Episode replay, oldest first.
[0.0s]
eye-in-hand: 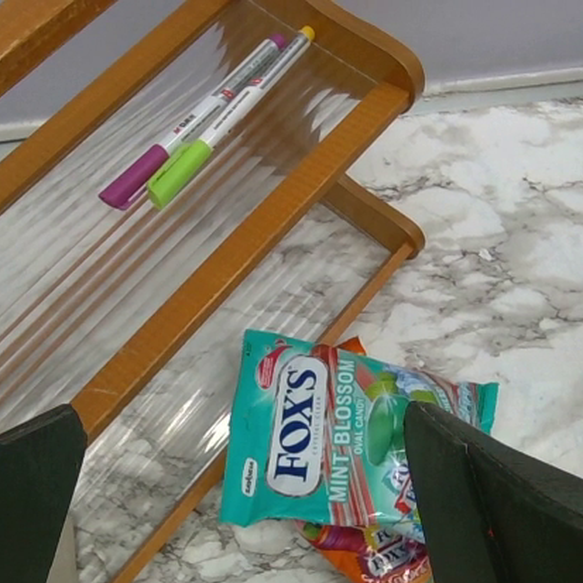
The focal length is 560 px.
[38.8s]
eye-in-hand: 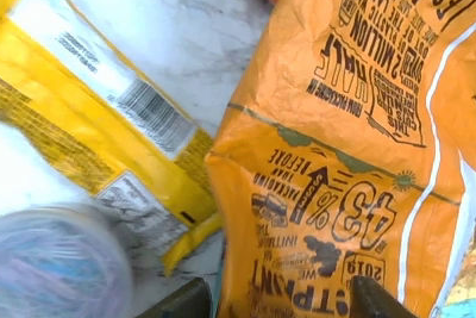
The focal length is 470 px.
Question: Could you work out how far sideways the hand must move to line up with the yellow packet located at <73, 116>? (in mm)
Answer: left by 81 mm

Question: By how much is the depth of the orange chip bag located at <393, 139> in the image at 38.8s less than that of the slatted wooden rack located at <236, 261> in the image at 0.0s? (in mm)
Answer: 99 mm

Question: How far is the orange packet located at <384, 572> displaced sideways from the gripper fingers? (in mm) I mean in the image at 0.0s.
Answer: right by 79 mm

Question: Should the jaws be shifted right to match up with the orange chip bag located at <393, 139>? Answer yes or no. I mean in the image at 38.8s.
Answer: yes

